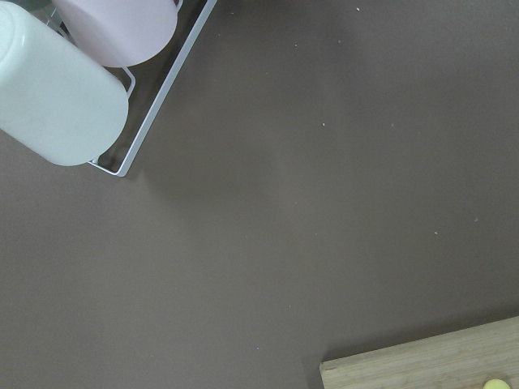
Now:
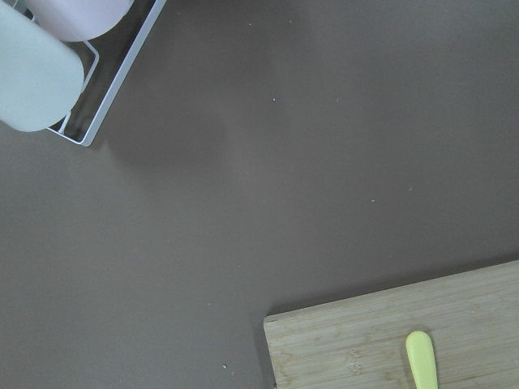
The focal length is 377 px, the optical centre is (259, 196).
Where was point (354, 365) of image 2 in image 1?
out of view
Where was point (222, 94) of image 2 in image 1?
[267, 119]
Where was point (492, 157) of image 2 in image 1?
out of view
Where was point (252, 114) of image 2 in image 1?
[300, 141]
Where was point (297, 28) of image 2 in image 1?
[347, 48]
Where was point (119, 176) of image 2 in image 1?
[157, 208]
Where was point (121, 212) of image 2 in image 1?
[159, 247]
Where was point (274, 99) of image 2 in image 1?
[323, 124]
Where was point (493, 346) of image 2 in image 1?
out of view
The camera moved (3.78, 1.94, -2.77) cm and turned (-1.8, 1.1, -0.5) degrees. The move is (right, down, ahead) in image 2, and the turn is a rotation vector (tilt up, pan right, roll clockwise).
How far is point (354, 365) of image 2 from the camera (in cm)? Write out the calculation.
Match in image 1: out of view, so can't triangulate
Estimated depth ≈ 33.4 cm
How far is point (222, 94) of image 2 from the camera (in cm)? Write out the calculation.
Match in image 1: (267, 119)
Lens distortion: small
With the camera's turn undone = (267, 119) rotated by (1.8, -1.1, 0.5) degrees = (261, 107)
Disparity in x = 261 − 222 = 39 px
Pixels from centre = 261 − 259 = 2 px
Depth = (focal length × move right − pixels from centre × move ahead) ÷ disparity = (377 × 3.78 − 2 × (-2.77)) ÷ 39 = (1425.06 − (-5.54)) ÷ 39 = 1430.6 ÷ 39 = 36.7 cm
